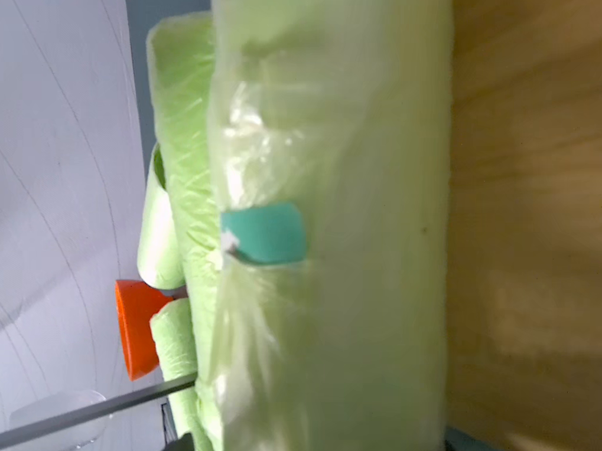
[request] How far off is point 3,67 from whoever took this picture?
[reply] 19.5 inches.
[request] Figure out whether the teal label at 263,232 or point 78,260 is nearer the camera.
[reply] The teal label at 263,232.
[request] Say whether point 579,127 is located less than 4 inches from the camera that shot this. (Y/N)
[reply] Y.
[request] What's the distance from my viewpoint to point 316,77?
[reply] 2.5 inches.
